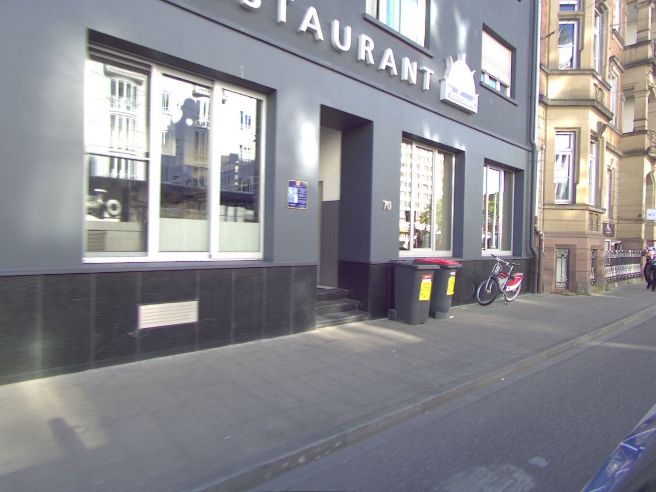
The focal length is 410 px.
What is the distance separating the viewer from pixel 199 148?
7.26 metres

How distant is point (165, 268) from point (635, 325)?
8830 millimetres

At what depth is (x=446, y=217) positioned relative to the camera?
9.75 meters

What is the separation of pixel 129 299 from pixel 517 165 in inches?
416

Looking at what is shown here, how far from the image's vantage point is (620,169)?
19.2m

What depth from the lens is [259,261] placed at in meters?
5.43

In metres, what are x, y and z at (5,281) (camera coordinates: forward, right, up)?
(3.51, -2.90, -0.30)

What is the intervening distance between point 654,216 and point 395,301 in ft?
57.9

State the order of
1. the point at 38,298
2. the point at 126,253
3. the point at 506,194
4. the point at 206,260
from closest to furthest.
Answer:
1. the point at 38,298
2. the point at 126,253
3. the point at 206,260
4. the point at 506,194

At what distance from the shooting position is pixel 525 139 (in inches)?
455

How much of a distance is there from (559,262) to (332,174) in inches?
330

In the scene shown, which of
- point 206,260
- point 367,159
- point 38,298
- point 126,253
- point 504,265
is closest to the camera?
point 38,298

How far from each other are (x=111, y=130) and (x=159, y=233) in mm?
2090

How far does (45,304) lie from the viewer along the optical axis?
375cm

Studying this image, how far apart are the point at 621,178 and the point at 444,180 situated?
47.1 ft

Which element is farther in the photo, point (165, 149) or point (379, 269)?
point (379, 269)

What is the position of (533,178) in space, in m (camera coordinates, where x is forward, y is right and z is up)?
(11.76, 5.76, 1.84)

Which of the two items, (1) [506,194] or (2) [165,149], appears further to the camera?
(1) [506,194]

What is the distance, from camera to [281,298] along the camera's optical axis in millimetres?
5641

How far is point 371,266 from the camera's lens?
23.3 ft

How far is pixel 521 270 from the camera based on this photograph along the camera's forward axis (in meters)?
10.1

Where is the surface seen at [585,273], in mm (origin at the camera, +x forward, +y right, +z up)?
(12438, 7554, -775)

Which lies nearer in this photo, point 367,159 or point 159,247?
point 159,247
